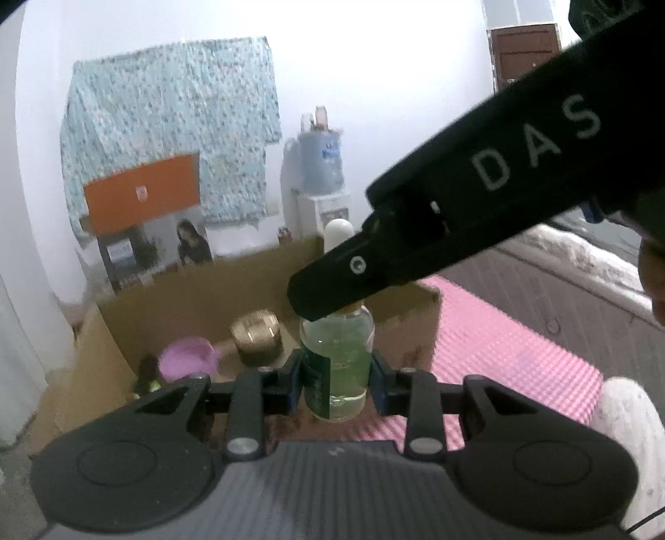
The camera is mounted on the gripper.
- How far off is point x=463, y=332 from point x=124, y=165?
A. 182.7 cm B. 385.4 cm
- A
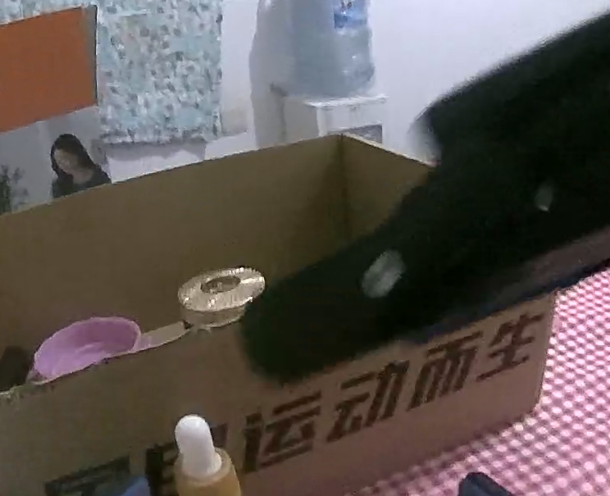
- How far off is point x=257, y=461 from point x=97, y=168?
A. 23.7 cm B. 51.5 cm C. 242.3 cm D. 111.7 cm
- D
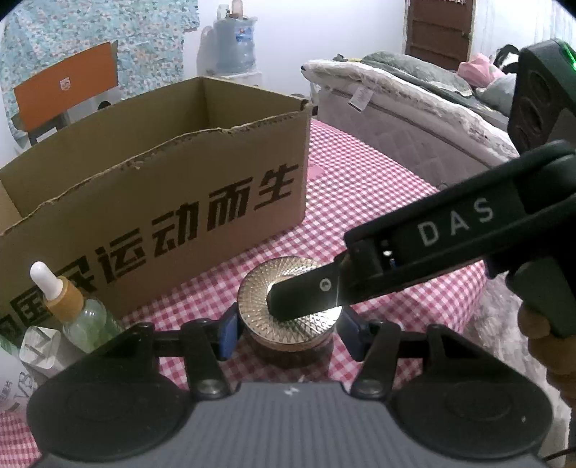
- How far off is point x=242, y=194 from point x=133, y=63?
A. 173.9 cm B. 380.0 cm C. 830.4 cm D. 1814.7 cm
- A
